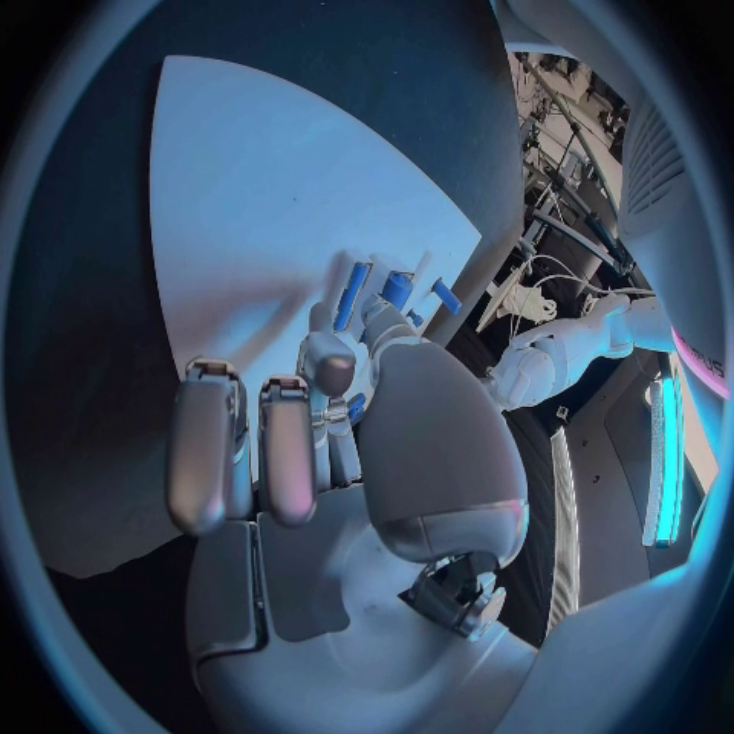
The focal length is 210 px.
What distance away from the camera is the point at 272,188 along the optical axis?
0.08 meters

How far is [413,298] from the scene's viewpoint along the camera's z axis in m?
0.25

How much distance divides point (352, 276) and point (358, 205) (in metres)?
0.04

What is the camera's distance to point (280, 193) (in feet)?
0.26

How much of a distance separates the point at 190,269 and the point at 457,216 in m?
0.24

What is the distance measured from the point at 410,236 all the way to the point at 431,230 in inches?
1.32

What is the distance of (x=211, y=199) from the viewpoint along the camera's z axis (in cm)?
6.1

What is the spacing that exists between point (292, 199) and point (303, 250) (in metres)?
0.03

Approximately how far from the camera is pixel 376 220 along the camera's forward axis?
13.1 centimetres

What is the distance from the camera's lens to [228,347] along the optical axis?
0.12m

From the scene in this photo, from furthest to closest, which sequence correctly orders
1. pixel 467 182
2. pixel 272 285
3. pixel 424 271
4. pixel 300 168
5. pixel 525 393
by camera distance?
pixel 525 393 > pixel 424 271 > pixel 467 182 > pixel 272 285 > pixel 300 168

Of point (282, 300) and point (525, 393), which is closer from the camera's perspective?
point (282, 300)

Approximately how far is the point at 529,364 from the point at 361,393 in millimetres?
307

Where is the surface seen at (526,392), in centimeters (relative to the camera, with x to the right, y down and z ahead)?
(28.5, 3.6, 28.9)

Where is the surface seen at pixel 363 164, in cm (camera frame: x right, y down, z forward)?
(0.1, -9.1, 9.5)

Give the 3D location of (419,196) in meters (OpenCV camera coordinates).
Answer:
(0.046, -0.108, 0.139)

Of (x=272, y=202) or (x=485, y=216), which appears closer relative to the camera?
(x=272, y=202)

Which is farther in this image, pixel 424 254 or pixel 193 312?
pixel 424 254

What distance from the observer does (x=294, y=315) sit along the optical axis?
14.0cm

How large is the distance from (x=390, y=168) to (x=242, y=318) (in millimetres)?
118

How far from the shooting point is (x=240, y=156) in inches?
2.29

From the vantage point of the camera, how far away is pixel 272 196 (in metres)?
0.08

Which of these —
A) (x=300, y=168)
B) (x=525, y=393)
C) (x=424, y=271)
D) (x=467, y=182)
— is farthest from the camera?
(x=525, y=393)
